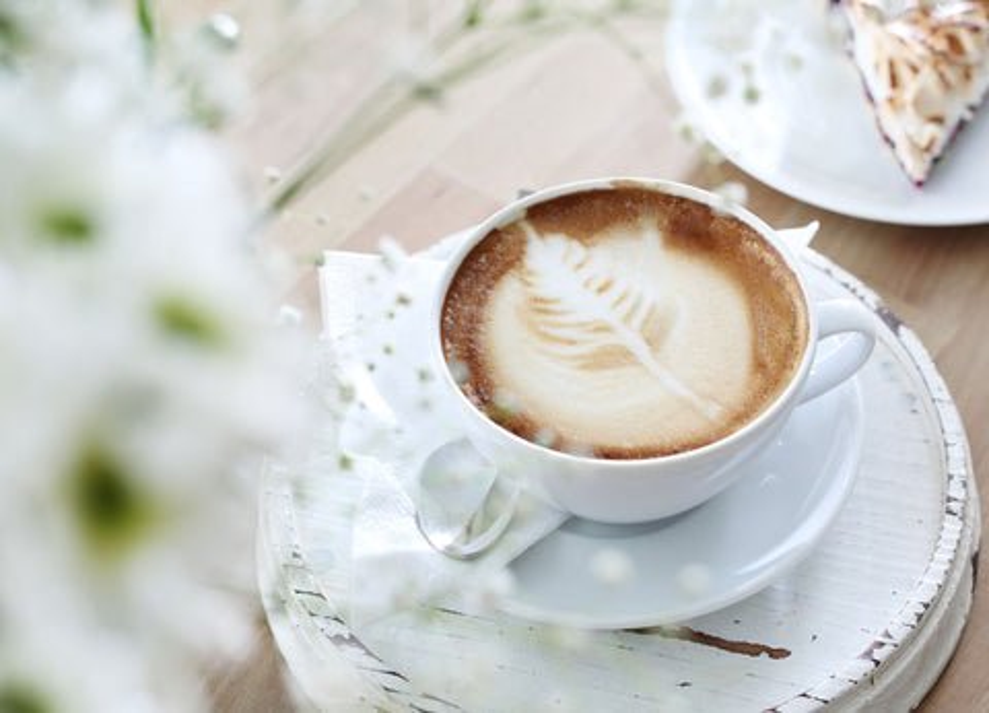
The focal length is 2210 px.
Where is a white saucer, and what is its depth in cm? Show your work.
Position in the image: (656, 551)
Edges: (326, 324), (800, 559)
Apparent span = √((800 − 326)² + (559 − 324)²) = 529 px
Actual span ≈ 14.8 cm
Depth = focal length × actual span ÷ apparent span = 2210 × 14.8 ÷ 529 = 61.8 cm
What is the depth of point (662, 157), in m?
0.790
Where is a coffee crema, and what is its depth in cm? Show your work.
Position in the image: (623, 322)
Edges: (441, 326), (804, 322)
Apparent span = √((804 − 441)² + (326 − 322)²) = 363 px
Actual span ≈ 10.1 cm
Depth = focal length × actual span ÷ apparent span = 2210 × 10.1 ÷ 363 = 61.5 cm
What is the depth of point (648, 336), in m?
0.610
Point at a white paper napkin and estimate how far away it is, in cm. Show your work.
Position in the image: (406, 437)
Edges: (390, 248), (423, 602)
Apparent span = √((423 − 390)² + (602 − 248)²) = 356 px
Actual span ≈ 10.2 cm
Depth = focal length × actual span ÷ apparent span = 2210 × 10.2 ÷ 356 = 63.3 cm
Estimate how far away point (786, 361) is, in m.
0.610
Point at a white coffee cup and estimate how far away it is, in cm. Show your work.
Position in the image: (656, 472)
Edges: (470, 439), (874, 341)
Apparent span = √((874 − 470)² + (439 − 341)²) = 416 px
Actual span ≈ 11.1 cm
Depth = focal length × actual span ÷ apparent span = 2210 × 11.1 ÷ 416 = 59.0 cm
